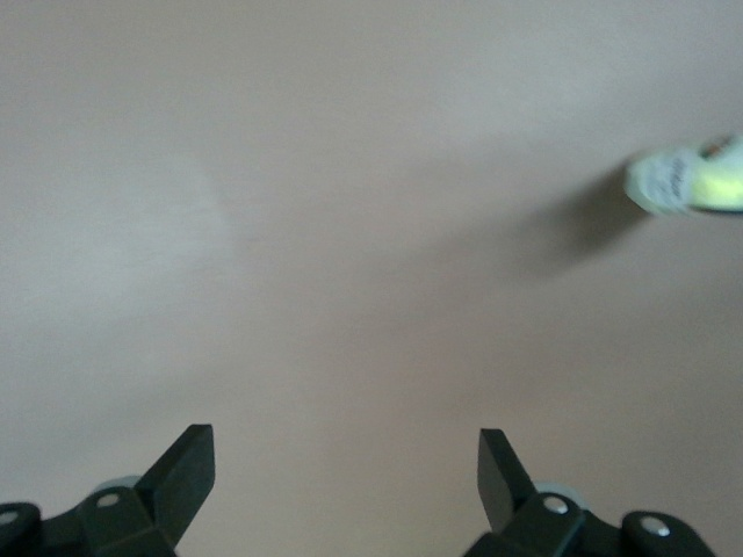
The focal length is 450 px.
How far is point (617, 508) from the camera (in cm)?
59.9
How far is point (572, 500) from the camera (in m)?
0.107
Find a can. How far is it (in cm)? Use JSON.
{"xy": [685, 181], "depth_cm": 43.2}
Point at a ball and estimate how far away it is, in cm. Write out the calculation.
Position in the image: (722, 186)
Endpoints: (683, 146), (683, 211)
Apparent size = 211 - 146 = 65 px
Physical size ≈ 6.4 cm
Distance = focal length * physical size / apparent size = 450 * 6.4 / 65 = 44.3 cm
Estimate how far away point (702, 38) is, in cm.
49.2
